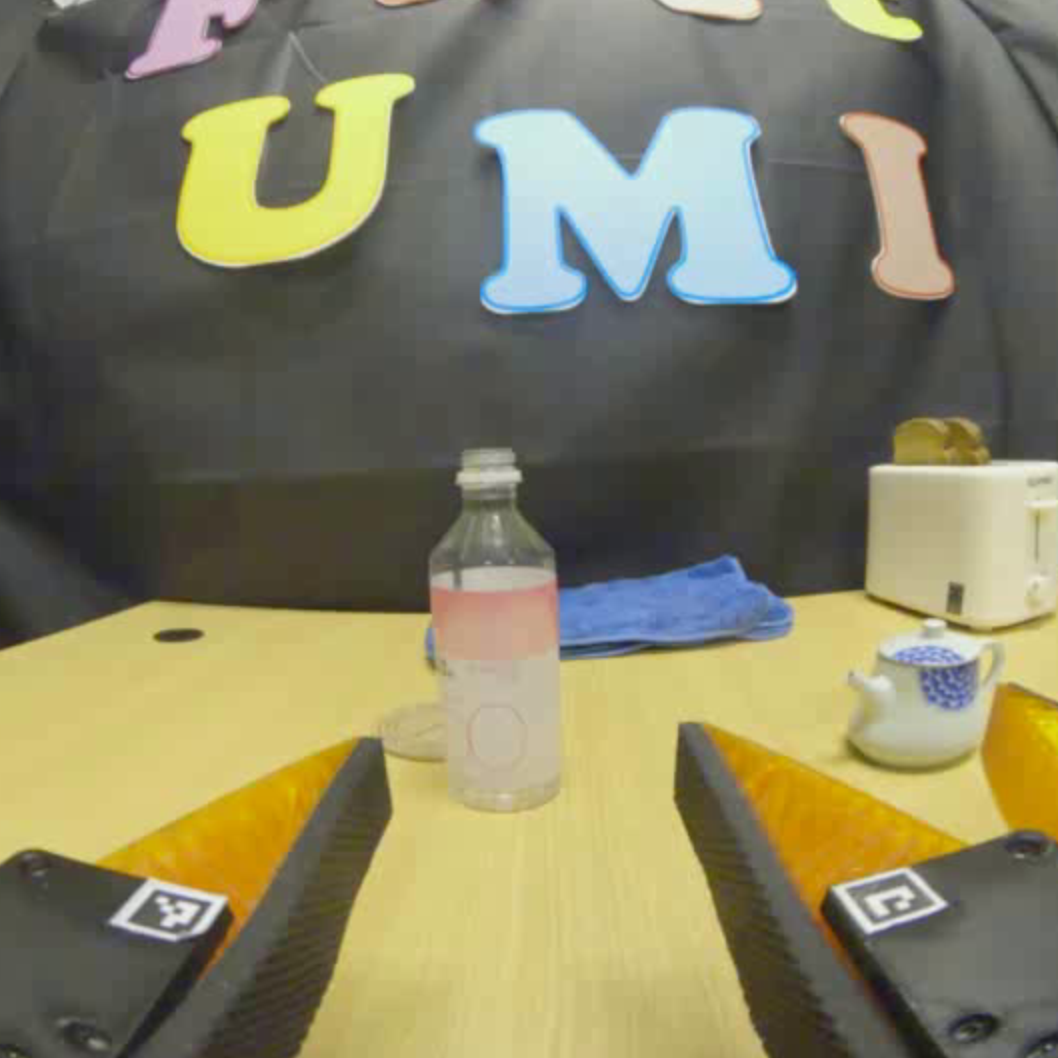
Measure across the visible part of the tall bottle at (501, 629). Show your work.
Actual span: about 6.0 cm
Edges: (434, 633), (556, 626)
Apparent span = sqrt((556 - 434)^2 + (633 - 626)^2) = 122 px
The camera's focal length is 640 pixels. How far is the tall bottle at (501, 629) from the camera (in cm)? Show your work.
Distance = focal length * actual span / apparent span = 640 * 6.0 / 122 = 31.5 cm
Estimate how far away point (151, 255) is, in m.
0.745
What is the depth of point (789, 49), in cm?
72.7
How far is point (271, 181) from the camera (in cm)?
74.8
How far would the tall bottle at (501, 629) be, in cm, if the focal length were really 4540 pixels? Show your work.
Distance = focal length * actual span / apparent span = 4540 * 6.0 / 122 = 223.3 cm
